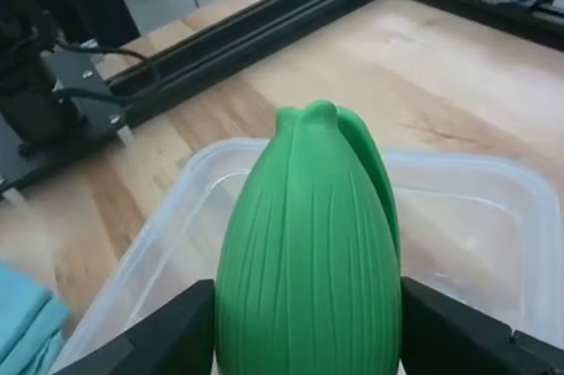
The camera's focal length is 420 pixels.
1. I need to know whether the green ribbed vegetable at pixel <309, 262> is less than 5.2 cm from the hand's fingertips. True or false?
True.
